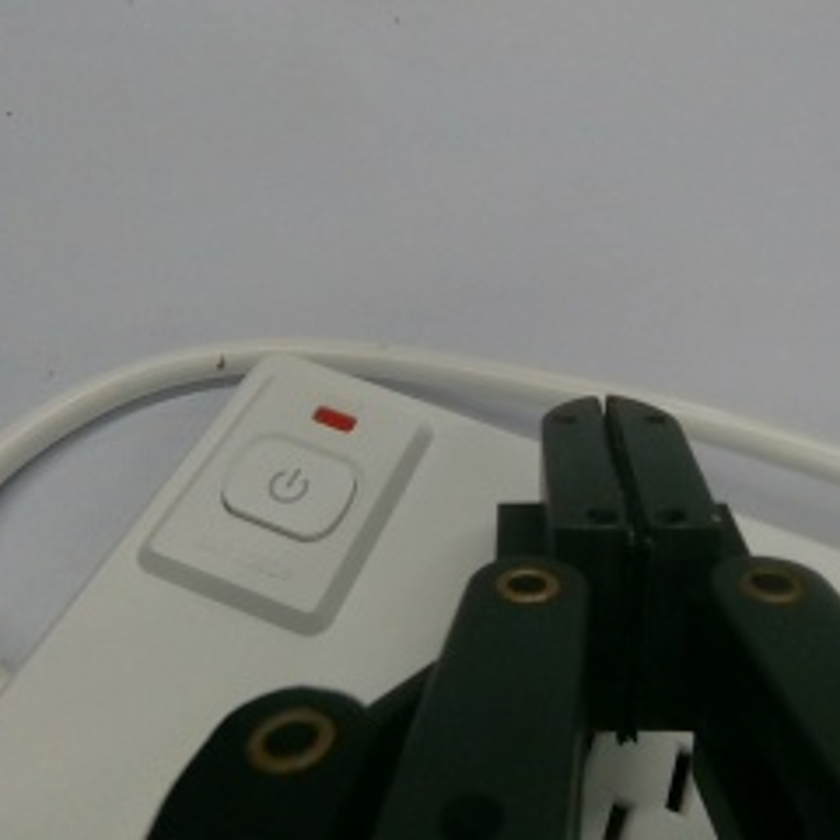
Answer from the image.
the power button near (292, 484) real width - 1.3 centimeters
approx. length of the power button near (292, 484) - 1.9 centimeters
